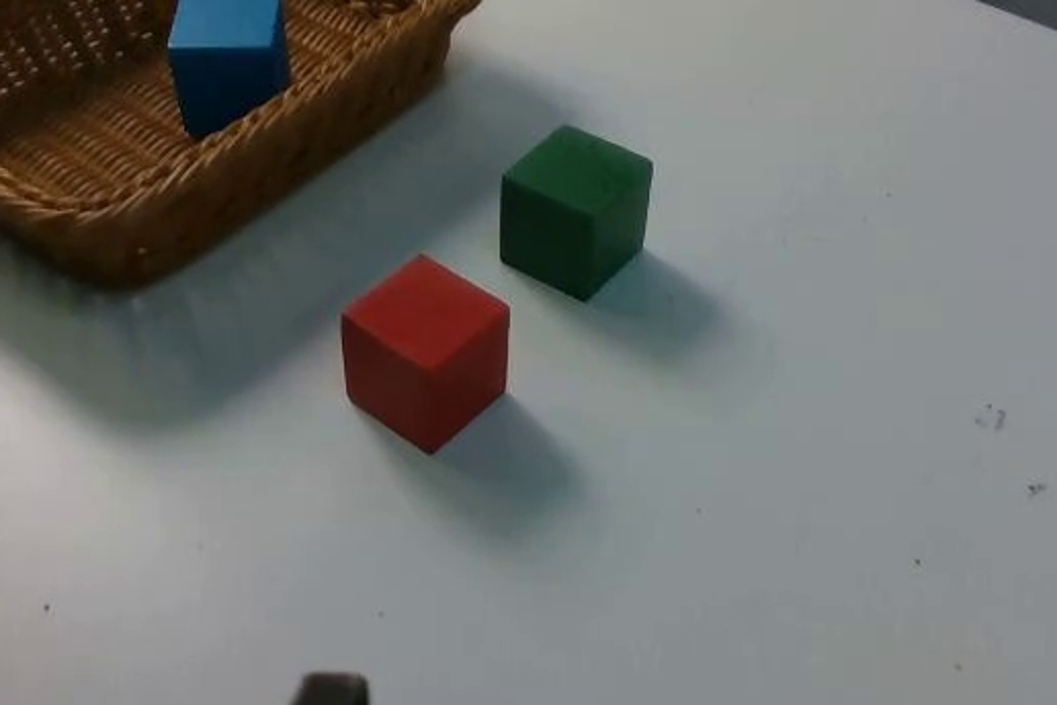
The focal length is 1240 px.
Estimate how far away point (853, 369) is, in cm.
54.0
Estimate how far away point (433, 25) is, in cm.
62.1
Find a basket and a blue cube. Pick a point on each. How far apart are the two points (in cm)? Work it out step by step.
Basket: pixel (275, 146), depth ≈ 57.8 cm
Blue cube: pixel (228, 56), depth ≈ 59.9 cm
Offset across the image ≈ 5.4 cm
Depth offset = 59.9 - 57.8 = 2.1 cm
Total distance = √(offset across the image² + depth offset²) = √(5.4² + 2.1²) = 5.8 cm
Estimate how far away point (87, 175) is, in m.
0.62
